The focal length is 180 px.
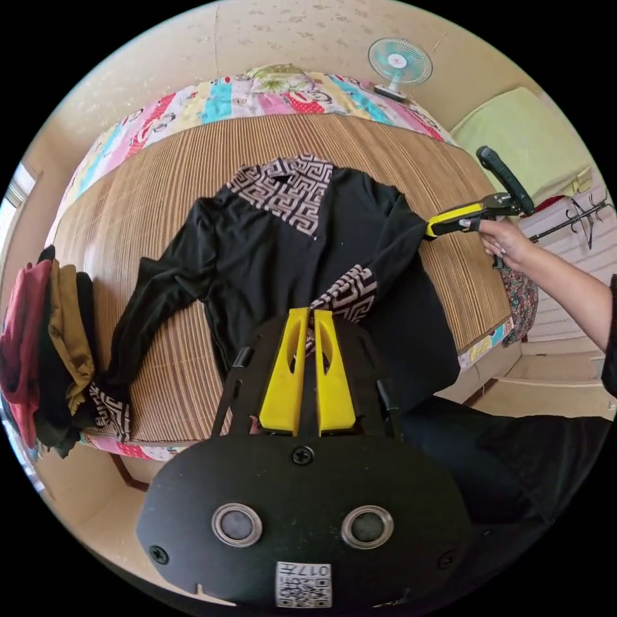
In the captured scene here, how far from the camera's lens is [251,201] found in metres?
0.336

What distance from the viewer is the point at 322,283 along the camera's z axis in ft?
1.060

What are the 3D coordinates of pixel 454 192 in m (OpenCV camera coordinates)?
(0.558, -0.451, 0.475)

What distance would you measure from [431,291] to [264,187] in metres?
0.437

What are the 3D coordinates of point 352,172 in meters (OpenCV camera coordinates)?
(0.110, -0.346, 0.382)

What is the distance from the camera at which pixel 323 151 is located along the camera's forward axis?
1.347ft

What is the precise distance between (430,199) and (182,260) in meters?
0.699

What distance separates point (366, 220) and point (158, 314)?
0.458 metres

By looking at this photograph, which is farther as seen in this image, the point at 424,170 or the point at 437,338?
the point at 424,170

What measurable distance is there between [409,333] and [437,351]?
0.088 m

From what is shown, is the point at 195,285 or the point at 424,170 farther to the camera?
the point at 424,170

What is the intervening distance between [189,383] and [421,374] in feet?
1.497

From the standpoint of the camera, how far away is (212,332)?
11.14 inches

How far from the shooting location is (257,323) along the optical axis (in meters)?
0.290

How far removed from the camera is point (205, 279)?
0.289 meters

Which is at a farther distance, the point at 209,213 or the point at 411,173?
the point at 411,173

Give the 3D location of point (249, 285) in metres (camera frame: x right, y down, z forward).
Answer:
(-0.101, -0.040, 0.304)

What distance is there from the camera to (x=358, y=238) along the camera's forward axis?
0.345 metres

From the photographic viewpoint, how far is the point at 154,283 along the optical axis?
270 millimetres

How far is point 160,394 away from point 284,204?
468mm

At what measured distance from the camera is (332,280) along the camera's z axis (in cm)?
32.5
